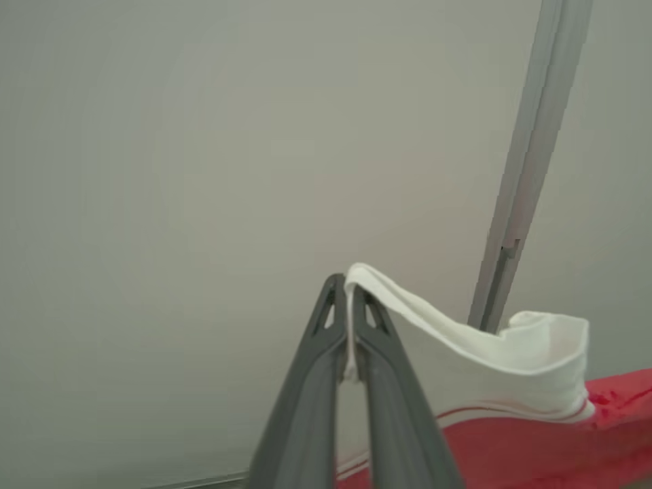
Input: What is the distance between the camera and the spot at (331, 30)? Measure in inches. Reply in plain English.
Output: Maybe 11.7 inches.
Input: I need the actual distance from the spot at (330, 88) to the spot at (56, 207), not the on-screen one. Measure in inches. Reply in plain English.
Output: Around 10.8 inches, point to point.
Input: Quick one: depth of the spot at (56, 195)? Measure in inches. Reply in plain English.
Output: Depth: 12.5 inches.
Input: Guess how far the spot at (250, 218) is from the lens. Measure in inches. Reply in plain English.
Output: Close to 14.1 inches.
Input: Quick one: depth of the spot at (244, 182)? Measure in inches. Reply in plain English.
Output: Roughly 13.5 inches from the viewpoint.
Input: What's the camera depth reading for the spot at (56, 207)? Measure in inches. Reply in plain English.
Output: About 12.7 inches.
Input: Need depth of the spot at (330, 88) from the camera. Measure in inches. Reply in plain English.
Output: Its depth is about 12.4 inches.
